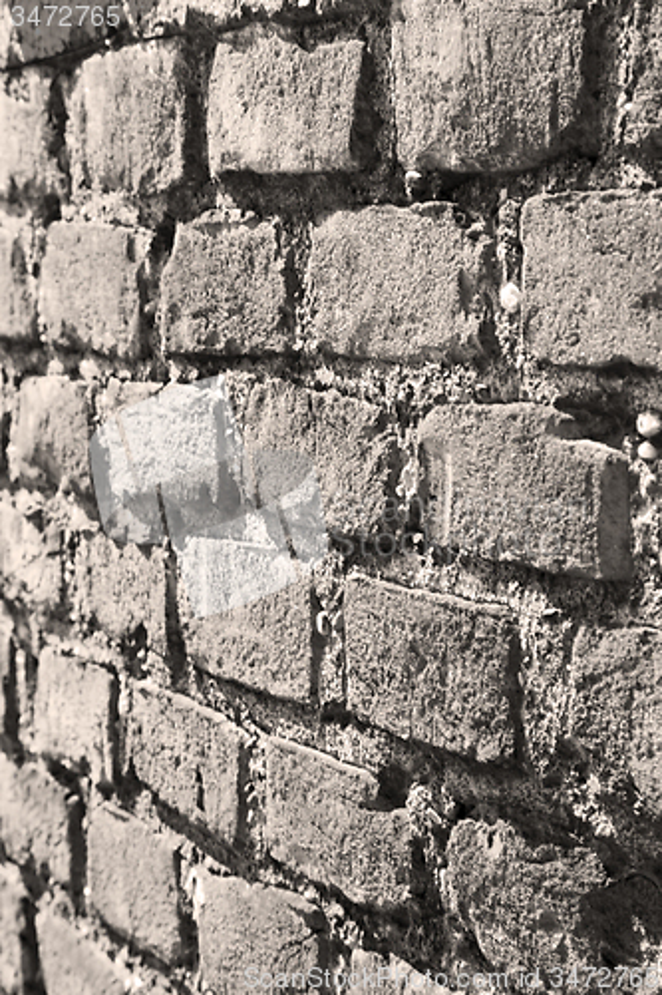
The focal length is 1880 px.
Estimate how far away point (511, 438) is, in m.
0.926
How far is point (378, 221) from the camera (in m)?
0.990
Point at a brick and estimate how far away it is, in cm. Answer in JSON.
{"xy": [527, 490], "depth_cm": 91.9}
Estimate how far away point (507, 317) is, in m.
0.931
